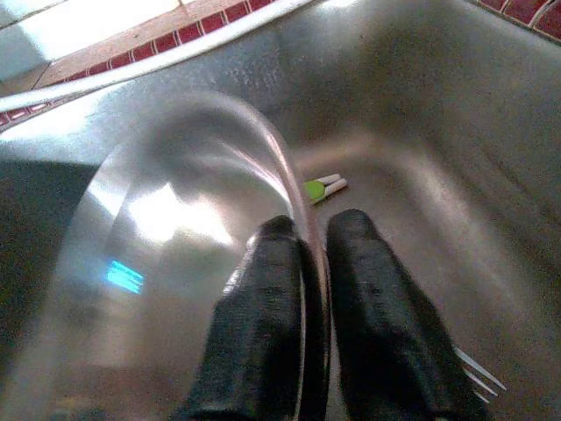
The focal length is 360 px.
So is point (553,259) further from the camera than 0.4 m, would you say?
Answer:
Nope.
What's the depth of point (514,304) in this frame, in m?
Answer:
I'd estimate 0.197 m.
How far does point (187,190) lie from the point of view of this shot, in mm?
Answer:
It's 164 mm away.
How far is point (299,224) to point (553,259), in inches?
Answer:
Estimated: 6.2 in.
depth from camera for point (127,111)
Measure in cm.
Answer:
It's about 27.2 cm away.
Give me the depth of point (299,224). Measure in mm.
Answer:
Its depth is about 85 mm.
